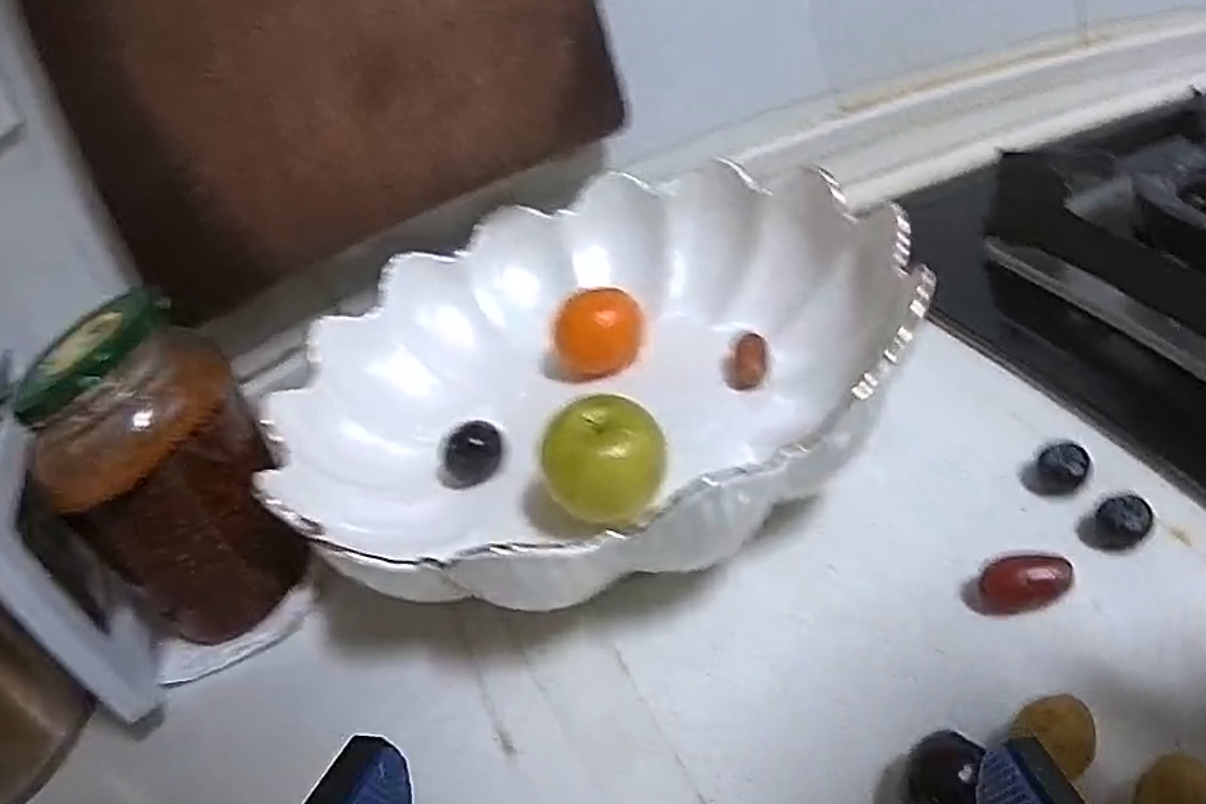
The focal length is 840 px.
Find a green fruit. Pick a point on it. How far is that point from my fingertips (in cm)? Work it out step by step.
Where the fingertips would meet: at (691, 738), depth ≈ 13.1 cm
Green fruit: at (600, 452), depth ≈ 29.1 cm
Ahead = object depth - fingertip depth = 29.1 - 13.1 = 16.0 cm
Right of the fingertips ≈ -3.2 cm
Down from the fingertips ≈ -5.8 cm
Straight-line distance = √(ahead² + right² + down²) = √(16.0² + (-3.2)² + (-5.8)²) = 17.3 cm
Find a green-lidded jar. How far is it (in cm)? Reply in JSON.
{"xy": [153, 452], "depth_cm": 27.1}
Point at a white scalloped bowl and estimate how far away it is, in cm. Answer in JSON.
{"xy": [721, 255], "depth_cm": 41.6}
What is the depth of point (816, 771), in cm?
23.7
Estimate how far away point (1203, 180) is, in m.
0.350
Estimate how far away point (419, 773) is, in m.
0.268
